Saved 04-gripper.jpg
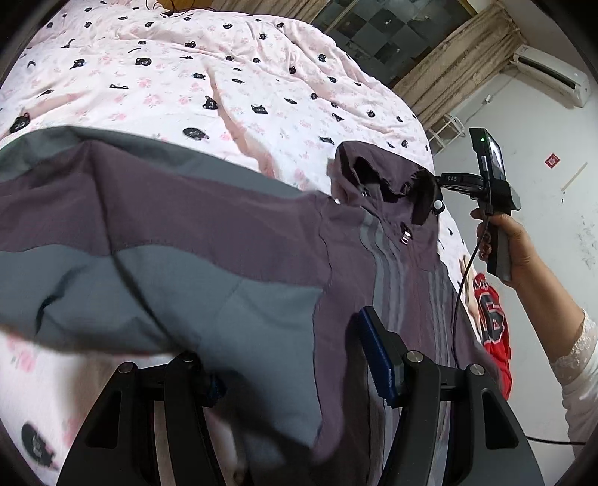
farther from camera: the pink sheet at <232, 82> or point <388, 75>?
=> point <388, 75>
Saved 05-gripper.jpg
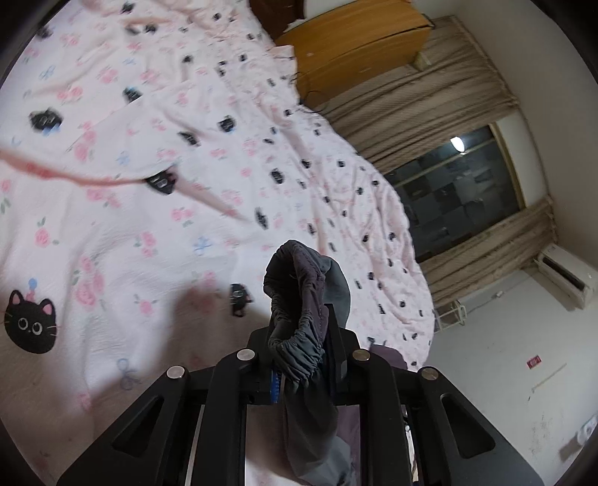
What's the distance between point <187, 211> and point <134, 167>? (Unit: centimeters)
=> 6
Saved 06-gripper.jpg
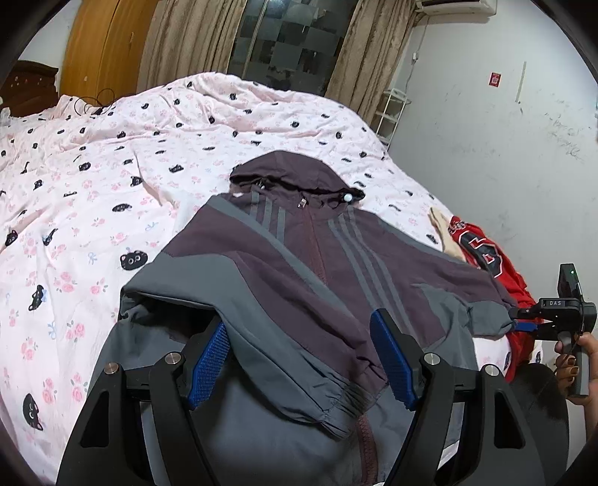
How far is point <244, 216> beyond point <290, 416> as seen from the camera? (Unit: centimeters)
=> 14
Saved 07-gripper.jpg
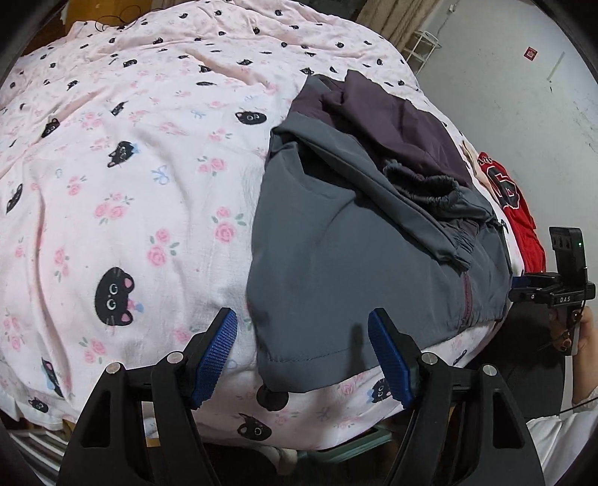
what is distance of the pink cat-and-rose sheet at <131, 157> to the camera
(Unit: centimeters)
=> 13
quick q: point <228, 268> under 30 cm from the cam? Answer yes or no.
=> yes
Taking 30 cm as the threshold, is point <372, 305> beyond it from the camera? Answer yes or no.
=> no
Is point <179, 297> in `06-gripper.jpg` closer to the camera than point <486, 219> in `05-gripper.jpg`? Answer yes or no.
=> yes
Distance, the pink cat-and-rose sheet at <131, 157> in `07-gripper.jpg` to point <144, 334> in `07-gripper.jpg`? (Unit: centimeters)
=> 13
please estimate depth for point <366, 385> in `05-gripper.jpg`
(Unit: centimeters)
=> 6
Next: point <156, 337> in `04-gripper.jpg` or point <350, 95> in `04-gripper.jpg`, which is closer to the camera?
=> point <156, 337> in `04-gripper.jpg`
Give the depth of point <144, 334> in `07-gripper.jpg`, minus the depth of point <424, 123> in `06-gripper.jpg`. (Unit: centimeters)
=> -139
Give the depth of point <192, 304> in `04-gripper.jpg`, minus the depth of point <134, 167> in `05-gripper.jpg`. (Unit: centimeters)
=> -3
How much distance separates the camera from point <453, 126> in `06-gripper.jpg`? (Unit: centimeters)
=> 120
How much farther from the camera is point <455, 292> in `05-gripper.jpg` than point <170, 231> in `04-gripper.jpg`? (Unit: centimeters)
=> 175
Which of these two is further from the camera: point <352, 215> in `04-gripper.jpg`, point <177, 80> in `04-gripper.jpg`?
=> point <177, 80> in `04-gripper.jpg`
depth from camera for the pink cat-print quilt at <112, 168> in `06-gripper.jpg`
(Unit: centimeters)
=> 34
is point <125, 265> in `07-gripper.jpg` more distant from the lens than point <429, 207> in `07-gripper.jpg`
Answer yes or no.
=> no
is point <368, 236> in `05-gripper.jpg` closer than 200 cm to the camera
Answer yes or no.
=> yes
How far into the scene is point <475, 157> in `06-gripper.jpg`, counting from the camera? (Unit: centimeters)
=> 107
